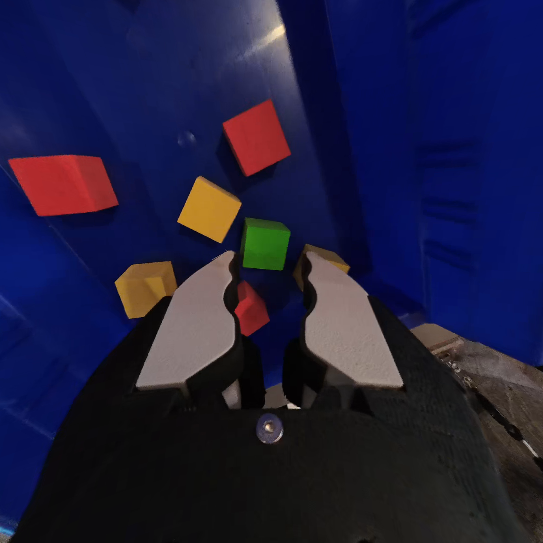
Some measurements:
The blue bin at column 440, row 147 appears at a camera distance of 0.09 metres.
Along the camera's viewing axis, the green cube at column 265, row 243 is 0.13 metres out.
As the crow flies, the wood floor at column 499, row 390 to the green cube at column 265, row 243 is 0.40 metres.
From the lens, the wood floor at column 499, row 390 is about 0.31 metres away.
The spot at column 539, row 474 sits 0.24 metres from the camera.
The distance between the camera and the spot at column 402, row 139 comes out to 0.11 metres.
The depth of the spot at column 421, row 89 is 0.09 metres.
